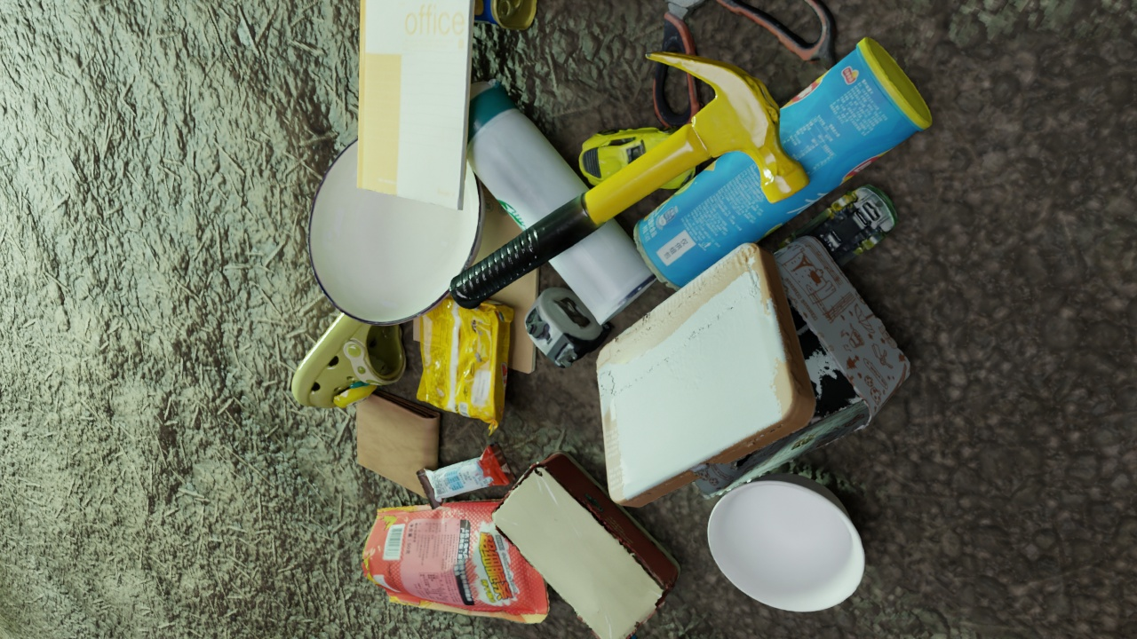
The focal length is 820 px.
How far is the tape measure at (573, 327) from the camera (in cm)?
71.0
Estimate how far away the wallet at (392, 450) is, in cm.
89.3
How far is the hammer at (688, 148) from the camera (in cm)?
60.1
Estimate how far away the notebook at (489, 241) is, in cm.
77.7
